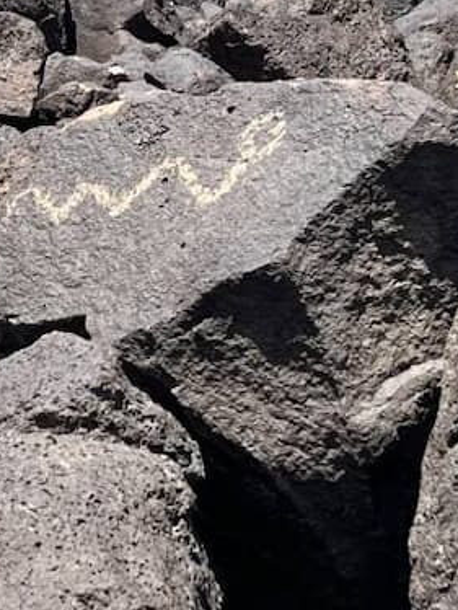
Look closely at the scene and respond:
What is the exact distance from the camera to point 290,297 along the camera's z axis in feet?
12.8

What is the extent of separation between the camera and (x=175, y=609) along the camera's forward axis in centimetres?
328

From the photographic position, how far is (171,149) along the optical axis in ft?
14.1

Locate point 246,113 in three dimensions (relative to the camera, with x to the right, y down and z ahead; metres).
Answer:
(0.04, -0.45, 4.24)

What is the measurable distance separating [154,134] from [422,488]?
45.9 inches

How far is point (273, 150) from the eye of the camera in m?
4.08

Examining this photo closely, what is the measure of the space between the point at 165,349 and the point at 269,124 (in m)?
0.59

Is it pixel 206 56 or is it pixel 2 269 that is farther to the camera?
pixel 206 56

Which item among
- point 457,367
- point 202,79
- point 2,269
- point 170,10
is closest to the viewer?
point 457,367

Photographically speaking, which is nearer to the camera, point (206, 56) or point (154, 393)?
point (154, 393)

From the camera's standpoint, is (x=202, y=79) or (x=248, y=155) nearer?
(x=248, y=155)

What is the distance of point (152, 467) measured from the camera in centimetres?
361

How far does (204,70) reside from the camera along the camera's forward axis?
6994mm

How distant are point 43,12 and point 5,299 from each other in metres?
4.01

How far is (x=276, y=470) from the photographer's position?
13.0 feet

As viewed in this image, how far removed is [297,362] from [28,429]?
0.60 m

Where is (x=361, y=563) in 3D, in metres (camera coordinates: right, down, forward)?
(0.29, 0.57, 4.06)

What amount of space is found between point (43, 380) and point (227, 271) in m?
0.45

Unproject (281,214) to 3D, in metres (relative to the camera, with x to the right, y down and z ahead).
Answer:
(0.11, -0.19, 3.93)

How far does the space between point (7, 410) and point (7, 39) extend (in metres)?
3.89

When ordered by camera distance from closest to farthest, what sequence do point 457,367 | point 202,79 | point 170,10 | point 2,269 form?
point 457,367, point 2,269, point 202,79, point 170,10

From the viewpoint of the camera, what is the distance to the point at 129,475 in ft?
11.6

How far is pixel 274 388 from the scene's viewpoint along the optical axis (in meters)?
3.95
